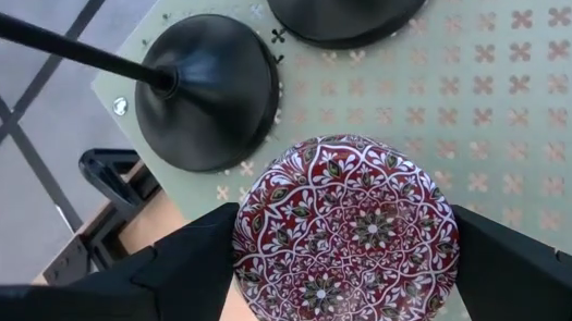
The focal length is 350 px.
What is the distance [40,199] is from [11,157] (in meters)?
0.263

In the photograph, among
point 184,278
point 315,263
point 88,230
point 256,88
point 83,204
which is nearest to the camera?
point 184,278

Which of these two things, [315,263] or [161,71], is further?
[161,71]

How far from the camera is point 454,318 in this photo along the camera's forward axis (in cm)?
12.1

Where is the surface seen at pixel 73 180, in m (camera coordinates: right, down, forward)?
(-0.883, 0.081, 1.517)

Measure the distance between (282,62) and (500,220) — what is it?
0.099 meters

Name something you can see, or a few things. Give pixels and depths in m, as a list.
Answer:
- red patterned tin [347, 244]: 0.092 m
- green stand [544, 89]: 0.109 m

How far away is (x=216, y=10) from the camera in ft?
0.500

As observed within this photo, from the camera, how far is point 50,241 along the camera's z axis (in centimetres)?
157.1

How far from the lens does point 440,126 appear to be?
4.82 inches

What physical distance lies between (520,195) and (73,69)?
1.742 metres

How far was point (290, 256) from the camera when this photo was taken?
94mm

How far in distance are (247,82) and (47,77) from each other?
5.843 feet

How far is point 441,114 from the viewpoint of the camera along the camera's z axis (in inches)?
4.81

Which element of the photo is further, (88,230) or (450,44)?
(88,230)

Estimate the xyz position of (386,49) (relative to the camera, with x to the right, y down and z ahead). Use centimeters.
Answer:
(3.7, -4.1, 12.8)

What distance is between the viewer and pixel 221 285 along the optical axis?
0.304ft

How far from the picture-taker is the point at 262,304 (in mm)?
97
